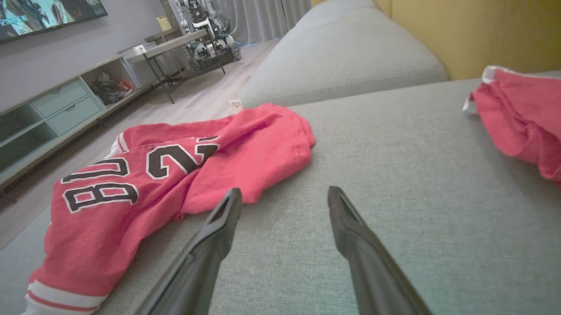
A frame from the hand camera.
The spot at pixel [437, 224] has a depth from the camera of 15.3 centimetres.
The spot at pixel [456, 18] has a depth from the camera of 43.5 centimetres.
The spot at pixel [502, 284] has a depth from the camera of 11.9 centimetres.
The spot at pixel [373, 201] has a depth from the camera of 18.1 centimetres.
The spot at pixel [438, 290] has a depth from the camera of 12.6 centimetres.
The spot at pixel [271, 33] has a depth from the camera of 324.7 centimetres.
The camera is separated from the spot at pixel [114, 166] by 22.0 centimetres.
